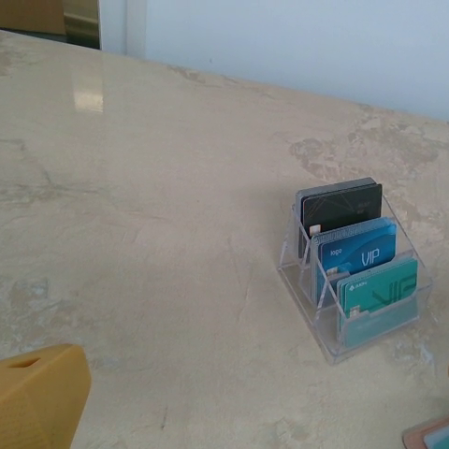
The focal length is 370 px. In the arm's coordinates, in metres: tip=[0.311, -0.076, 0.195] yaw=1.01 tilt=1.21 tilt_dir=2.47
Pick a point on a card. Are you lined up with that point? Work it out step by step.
Card: at (354, 248)
Spot straight below the gripper: below the image
Error right in the image ≈ 0.112 m
Error up in the image ≈ 0.151 m
Image right, in the arm's axes = (cos(yaw), sin(yaw)) = (cos(1.01), sin(1.01)) = (0.532, 0.847)
Image up, in the arm's axes = (-sin(yaw), cos(yaw)) = (-0.847, 0.532)
Move = error right × image right + error up × image up = 0.112 × (0.532, 0.847) + 0.151 × (-0.847, 0.532) = (-0.068, 0.175) m
Target = tip + move = (0.311, -0.076) + (-0.068, 0.175) = (0.243, 0.099) m
Length of the move = √((-0.068)² + 0.175²) = 0.188 m
Lined up (within 0.02 m)? 0.188 ≥ 0.02, so no
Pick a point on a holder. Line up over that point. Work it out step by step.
Holder: at (341, 336)
Spot straight below the gripper: below the image
Error right in the image ≈ 0.106 m
Error up in the image ≈ 0.085 m
Image right, in the arm's axes = (cos(yaw), sin(yaw)) = (cos(1.01), sin(1.01)) = (0.532, 0.847)
Image up, in the arm's axes = (-sin(yaw), cos(yaw)) = (-0.847, 0.532)
Move = error right × image right + error up × image up = 0.106 × (0.532, 0.847) + 0.085 × (-0.847, 0.532) = (-0.016, 0.135) m
Target = tip + move = (0.311, -0.076) + (-0.016, 0.135) = (0.295, 0.059) m
Length of the move = √((-0.016)² + 0.135²) = 0.136 m
Already lined up (within 0.02 m)? 0.136 ≥ 0.02, so no
